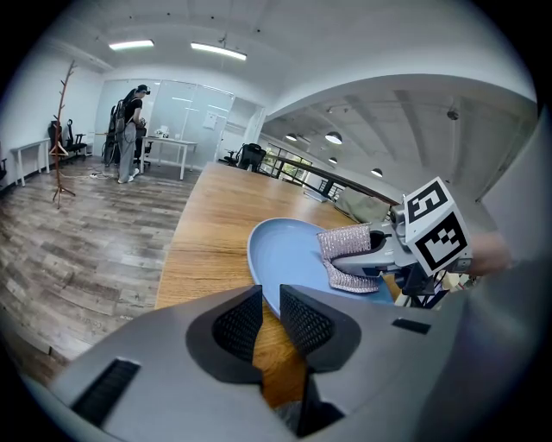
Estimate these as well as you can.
Operator: distance camera the spot at <289, 224>
Answer in cm.
Robot: about 27.2 cm
Operator: Determine whether the spot at <224, 137> is positioned farther from the camera than the spot at <293, 269>. True or false?
Robot: true
Operator: Point to a scrubber, then give the depth in cm. Not visible? Then just say n/a.
Robot: <349, 254>, 18.3 cm
